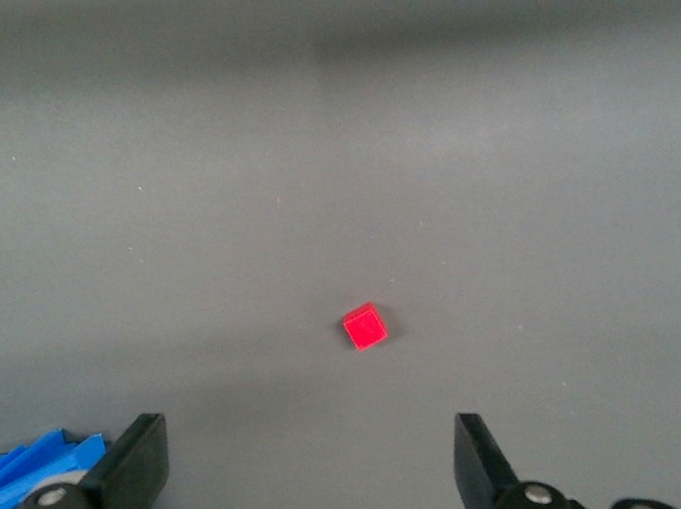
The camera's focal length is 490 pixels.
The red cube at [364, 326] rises 0.029 m from the tabletop.
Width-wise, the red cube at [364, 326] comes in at 0.039 m.
